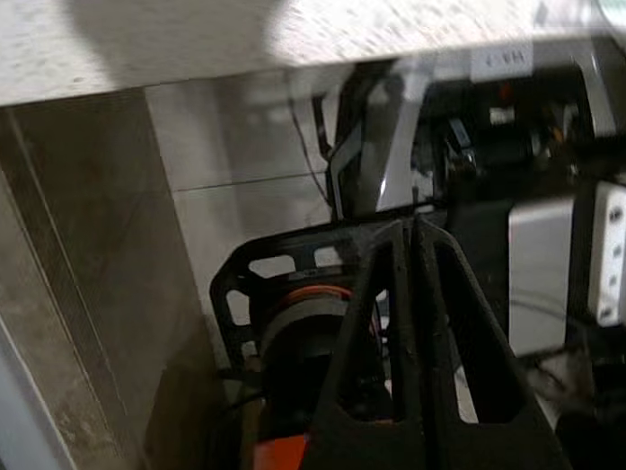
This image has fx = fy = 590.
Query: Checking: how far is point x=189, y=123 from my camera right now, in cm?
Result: 120 cm.
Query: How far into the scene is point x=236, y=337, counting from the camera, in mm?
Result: 473 mm.
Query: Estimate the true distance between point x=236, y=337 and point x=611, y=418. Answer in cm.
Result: 37 cm.
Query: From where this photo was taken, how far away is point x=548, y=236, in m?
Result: 0.43 m.
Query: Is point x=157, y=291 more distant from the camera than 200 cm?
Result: Nope.
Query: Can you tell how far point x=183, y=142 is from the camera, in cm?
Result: 122 cm.
